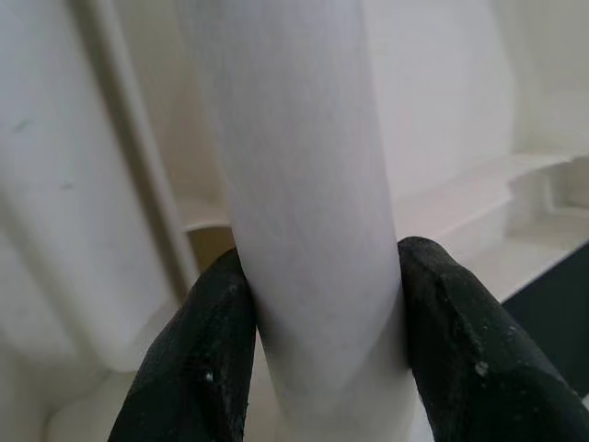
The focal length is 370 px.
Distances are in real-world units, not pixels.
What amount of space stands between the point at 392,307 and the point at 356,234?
0.064 ft

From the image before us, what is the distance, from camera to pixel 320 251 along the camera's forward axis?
0.068 meters

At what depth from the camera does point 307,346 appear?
76 millimetres

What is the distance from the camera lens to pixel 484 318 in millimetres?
62

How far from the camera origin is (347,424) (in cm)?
8.2

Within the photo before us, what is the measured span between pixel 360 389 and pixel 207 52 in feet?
0.238

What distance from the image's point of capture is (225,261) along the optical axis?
8.5 cm

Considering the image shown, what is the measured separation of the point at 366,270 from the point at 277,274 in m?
0.017

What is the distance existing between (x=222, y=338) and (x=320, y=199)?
3.0cm

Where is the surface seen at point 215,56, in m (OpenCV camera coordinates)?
(-0.013, -0.026, 0.061)

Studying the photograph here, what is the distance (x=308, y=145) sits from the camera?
6.3cm

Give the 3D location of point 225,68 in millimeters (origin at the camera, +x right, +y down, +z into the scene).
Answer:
(-12, -24, 61)

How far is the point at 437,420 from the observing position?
0.234ft

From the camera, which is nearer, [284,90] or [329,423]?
[284,90]

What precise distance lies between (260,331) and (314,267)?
2.9cm

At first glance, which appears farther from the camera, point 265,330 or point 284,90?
point 265,330

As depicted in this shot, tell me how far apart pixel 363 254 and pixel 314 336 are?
19mm

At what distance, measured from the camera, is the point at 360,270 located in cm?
7.1

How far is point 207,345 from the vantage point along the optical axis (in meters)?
0.063

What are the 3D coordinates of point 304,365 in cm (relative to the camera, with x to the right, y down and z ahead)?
(0.2, 3.1, 7.9)
